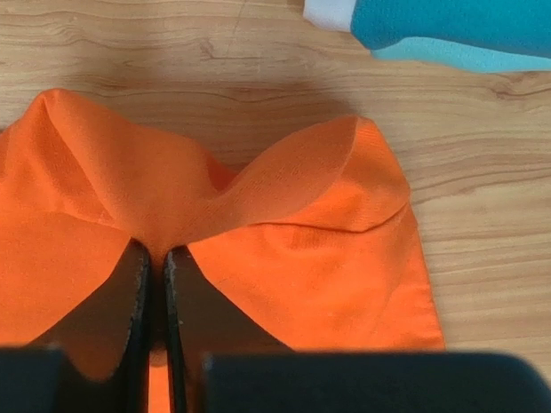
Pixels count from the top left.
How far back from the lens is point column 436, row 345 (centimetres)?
Roughly 28.3 cm.

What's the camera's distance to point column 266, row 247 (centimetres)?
It's about 23.9 cm away.

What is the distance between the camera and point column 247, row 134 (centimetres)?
Estimated at 23.8 cm.

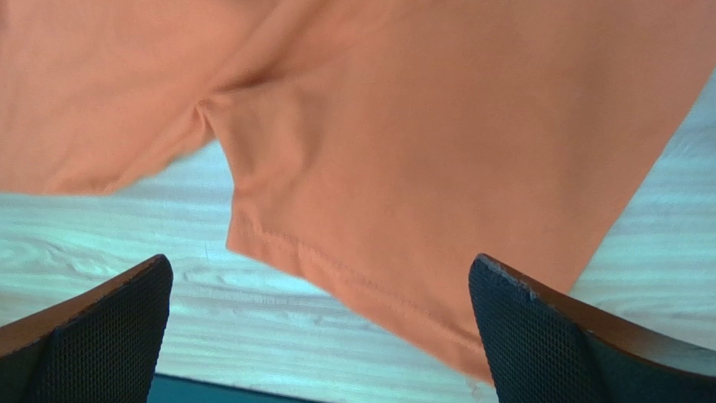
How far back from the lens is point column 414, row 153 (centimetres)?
Roughly 22.1 cm.

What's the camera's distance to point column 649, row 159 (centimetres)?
It's about 19.4 cm away.

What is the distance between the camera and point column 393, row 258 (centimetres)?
Estimated at 24.2 cm.

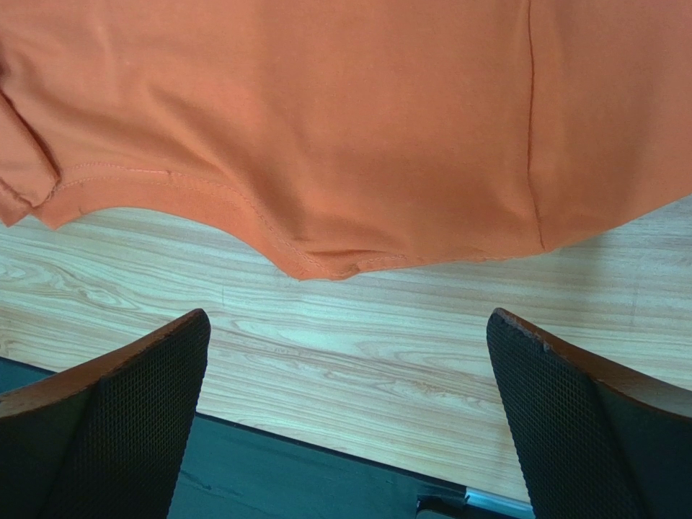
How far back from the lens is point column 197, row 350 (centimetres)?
Roughly 13.5 cm.

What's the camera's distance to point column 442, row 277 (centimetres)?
It's about 21.3 cm away.

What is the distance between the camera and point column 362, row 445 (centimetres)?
Estimated at 26.7 cm.

